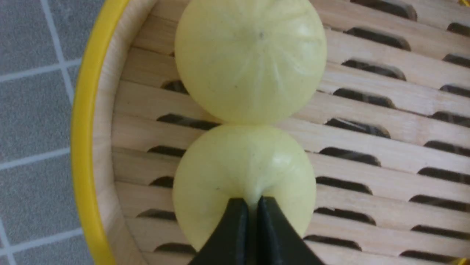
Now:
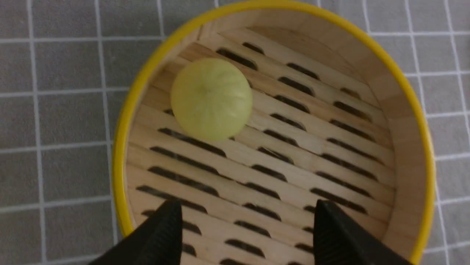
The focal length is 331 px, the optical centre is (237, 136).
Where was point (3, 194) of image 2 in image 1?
out of view
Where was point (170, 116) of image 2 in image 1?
[176, 93]
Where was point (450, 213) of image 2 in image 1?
out of view
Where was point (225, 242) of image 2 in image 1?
out of view
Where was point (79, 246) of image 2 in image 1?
out of view
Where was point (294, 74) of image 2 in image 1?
out of view
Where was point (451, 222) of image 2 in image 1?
out of view
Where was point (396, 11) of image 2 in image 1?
out of view
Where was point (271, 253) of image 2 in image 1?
out of view
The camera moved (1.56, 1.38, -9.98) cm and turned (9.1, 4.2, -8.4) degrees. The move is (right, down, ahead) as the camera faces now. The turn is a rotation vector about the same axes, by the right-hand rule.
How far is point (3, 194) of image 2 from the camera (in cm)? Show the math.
Match in image 1: out of view, so can't triangulate
Estimated depth ≈ 23.2 cm
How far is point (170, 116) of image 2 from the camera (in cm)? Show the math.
Match in image 1: (176, 93)
Lens distortion: small
Without the rotation = (176, 93) rotated by (-9.1, -4.2, 8.4) degrees = (154, 135)
Shift in y = 135 - 116 = 19 px
Pixels from centre = 135 - 136 = -1 px
Depth = (focal length × move down - pixels from centre × move ahead) / shift = (331 × 1.38 - (-1) × (-9.98)) / 19 = (456.78 - 9.98) / 19 = 446.8 / 19 = 23.5 cm
